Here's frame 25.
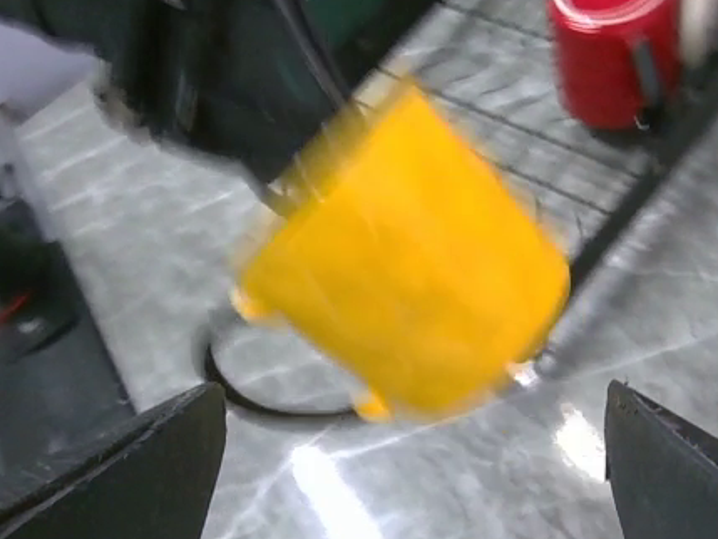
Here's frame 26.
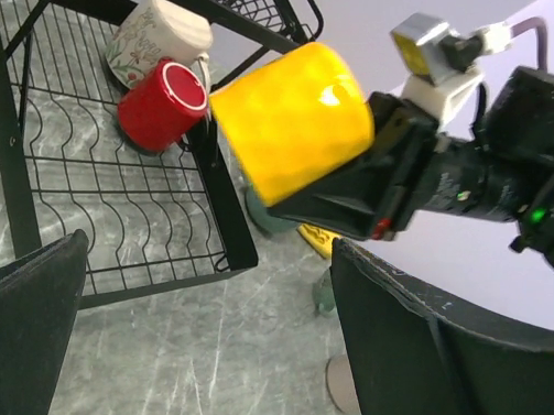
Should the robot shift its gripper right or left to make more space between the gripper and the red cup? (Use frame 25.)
Left.
